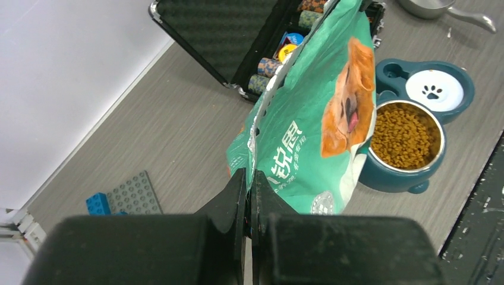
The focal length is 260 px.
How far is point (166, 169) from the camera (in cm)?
53.7
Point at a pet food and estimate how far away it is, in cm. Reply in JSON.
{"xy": [405, 139], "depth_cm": 40.6}
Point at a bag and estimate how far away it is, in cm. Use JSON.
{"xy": [308, 127], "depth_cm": 18.7}
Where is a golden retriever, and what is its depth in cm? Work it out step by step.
Pixel: (349, 108)
Edge pixels: (335, 155), (369, 47)
Size in pixels = √((369 − 335)² + (155 − 47)²) = 113 px
Real size ≈ 10.5 cm
Depth = focal length × real size / size in pixels = 260 × 10.5 / 113 = 24.2 cm
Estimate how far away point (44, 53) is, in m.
0.483
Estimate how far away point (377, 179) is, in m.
0.412
